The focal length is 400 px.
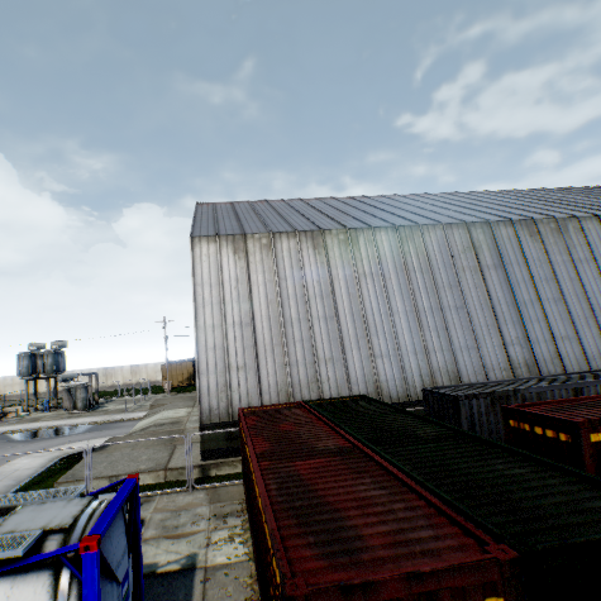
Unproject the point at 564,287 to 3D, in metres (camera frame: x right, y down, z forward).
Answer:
(14.79, -0.75, 24.05)

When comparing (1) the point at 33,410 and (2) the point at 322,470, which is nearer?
(2) the point at 322,470

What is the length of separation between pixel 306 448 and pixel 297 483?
2.40 m

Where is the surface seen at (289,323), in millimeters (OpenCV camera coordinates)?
(-657, 1134, 20586)

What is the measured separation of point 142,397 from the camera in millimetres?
47826

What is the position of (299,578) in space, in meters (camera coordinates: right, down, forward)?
(-0.03, 2.96, 4.38)

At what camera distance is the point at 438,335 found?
71.4 feet

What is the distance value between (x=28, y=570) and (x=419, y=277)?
20641 mm

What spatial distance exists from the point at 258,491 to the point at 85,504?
309 centimetres

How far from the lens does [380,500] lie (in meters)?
6.57

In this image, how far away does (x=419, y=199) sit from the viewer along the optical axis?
33667mm

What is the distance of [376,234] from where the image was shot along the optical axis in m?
23.2

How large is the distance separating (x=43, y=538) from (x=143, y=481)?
1185 centimetres

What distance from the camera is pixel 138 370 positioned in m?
61.9

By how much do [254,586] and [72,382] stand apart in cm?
3859

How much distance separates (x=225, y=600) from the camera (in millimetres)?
8907

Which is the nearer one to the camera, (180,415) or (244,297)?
(244,297)

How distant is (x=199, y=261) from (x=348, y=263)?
803 centimetres

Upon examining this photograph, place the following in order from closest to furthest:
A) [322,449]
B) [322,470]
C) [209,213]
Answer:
1. [322,470]
2. [322,449]
3. [209,213]

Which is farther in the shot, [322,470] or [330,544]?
[322,470]

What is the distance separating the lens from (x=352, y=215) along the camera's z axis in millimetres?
26216

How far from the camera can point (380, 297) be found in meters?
21.9

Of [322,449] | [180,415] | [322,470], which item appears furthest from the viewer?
[180,415]
